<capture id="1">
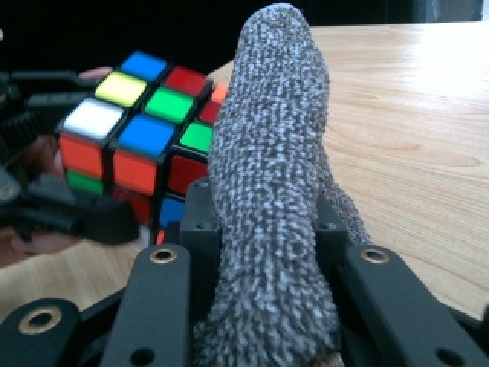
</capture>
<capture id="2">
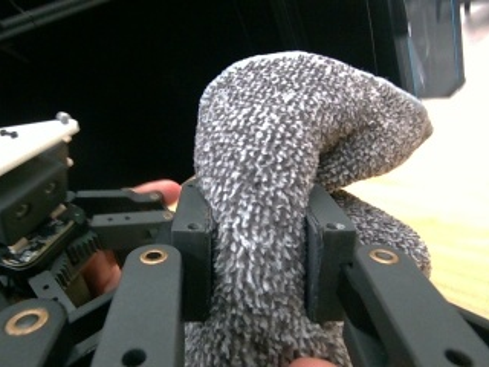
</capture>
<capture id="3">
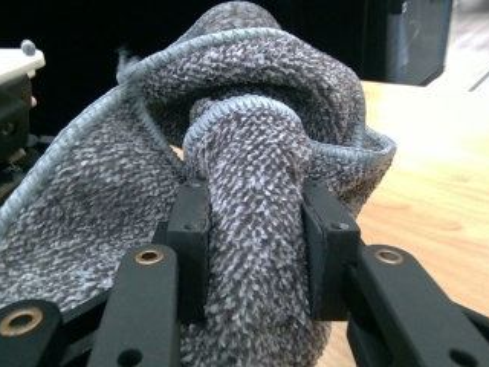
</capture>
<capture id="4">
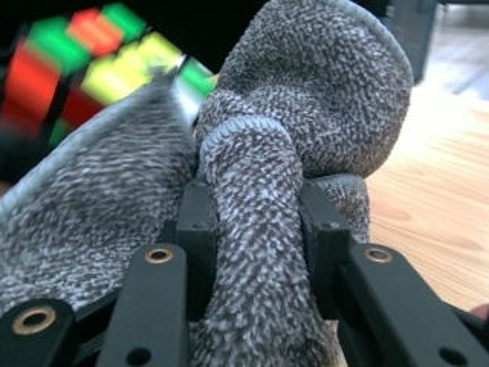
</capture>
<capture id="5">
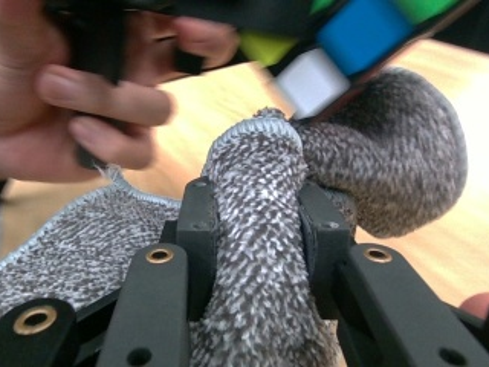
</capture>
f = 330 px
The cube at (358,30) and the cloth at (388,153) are 6.8 centimeters apart.
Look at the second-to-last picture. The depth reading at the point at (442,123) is 38.9 centimeters.
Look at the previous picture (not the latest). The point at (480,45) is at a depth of 228.8 centimeters.
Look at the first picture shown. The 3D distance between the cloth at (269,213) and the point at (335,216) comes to 2.0 centimeters.
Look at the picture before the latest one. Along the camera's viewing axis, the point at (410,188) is 30.4 centimeters out.
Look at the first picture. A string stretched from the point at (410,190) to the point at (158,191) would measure 19.5 centimeters.
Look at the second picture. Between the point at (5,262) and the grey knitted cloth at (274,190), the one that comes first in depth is the grey knitted cloth at (274,190).
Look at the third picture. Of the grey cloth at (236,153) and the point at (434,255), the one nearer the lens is the grey cloth at (236,153).
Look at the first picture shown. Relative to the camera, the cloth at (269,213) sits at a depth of 7.3 centimeters.
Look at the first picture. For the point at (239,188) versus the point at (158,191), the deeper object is the point at (158,191).
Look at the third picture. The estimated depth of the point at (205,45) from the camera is 11.0 centimeters.
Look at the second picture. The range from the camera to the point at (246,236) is 8.0 centimeters.
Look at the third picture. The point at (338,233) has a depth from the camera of 7.6 centimeters.
